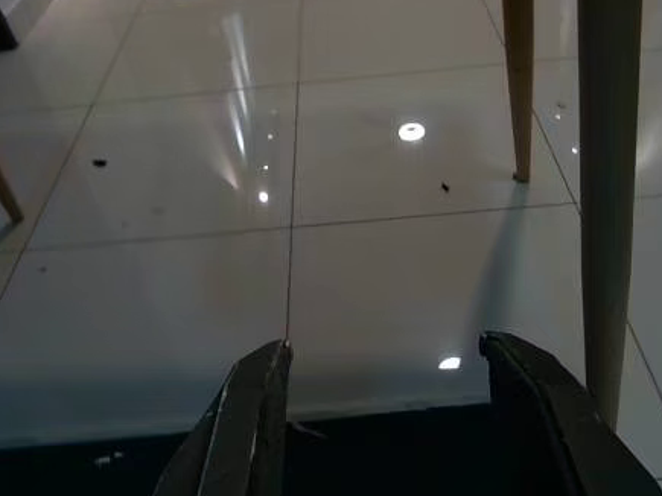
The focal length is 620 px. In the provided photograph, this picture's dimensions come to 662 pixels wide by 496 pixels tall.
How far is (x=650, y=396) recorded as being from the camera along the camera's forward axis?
2.942ft

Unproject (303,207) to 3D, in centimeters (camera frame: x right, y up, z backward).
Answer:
(-5.6, 8.1, -128.2)

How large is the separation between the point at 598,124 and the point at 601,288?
0.584ft

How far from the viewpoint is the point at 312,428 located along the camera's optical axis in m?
0.91

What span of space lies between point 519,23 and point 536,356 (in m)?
0.97

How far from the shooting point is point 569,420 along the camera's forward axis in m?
0.08

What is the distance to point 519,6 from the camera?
0.94 metres

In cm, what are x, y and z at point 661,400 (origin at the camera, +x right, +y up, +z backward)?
(48.2, -22.3, -89.1)

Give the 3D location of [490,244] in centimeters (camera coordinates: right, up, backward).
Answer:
(29.8, 0.6, -115.6)

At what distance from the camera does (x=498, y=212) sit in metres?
1.22

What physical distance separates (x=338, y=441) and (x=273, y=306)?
0.29 m

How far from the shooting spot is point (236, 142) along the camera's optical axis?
147.8 centimetres

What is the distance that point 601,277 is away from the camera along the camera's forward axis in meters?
0.61

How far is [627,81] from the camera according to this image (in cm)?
49.1

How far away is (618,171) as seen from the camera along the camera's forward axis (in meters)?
0.54
